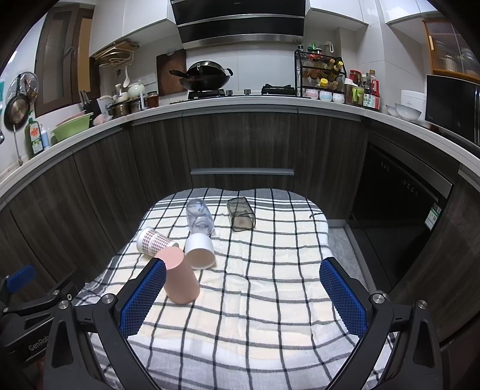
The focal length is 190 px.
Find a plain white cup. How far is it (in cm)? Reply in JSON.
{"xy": [199, 245], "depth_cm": 37.5}
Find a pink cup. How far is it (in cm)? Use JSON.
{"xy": [182, 287], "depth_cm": 30.0}
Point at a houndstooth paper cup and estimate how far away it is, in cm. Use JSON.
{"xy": [150, 241], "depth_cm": 39.4}
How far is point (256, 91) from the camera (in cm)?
122.2
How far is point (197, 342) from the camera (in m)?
0.254
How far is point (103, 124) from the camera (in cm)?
66.8
